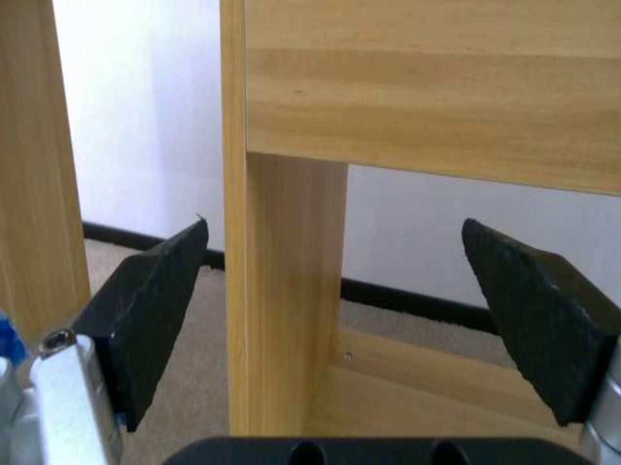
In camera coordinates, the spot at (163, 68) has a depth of 94.5 cm.
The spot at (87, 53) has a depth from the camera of 101.4 cm.
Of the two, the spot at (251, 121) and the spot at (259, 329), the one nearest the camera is the spot at (251, 121).
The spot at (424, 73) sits 16.4 cm from the camera.
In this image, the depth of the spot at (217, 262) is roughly 103.5 cm.
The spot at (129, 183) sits 108.4 cm from the camera.
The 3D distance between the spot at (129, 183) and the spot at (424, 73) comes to 115.2 cm.
